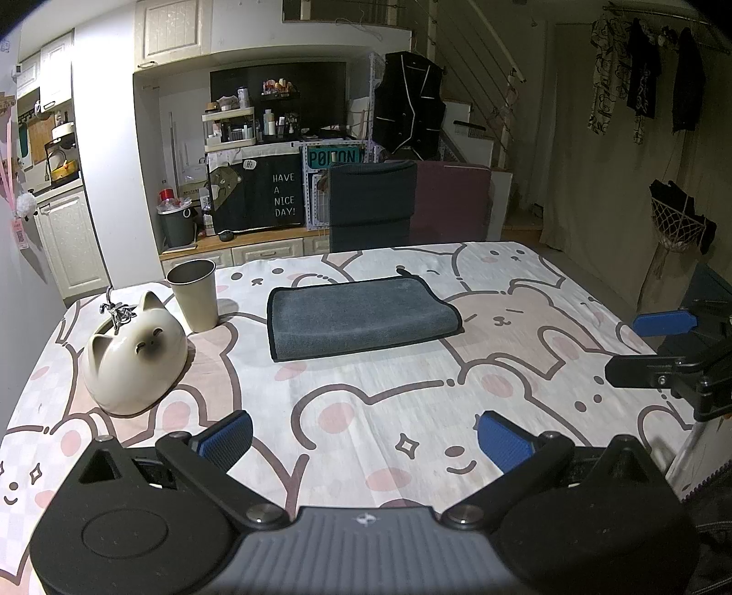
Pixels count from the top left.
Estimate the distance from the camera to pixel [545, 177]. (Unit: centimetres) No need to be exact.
271 centimeters

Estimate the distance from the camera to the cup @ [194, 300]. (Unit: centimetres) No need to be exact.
49 centimeters

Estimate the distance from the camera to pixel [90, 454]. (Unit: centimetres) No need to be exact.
7 centimeters

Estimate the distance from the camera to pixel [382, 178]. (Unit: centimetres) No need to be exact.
127 centimeters

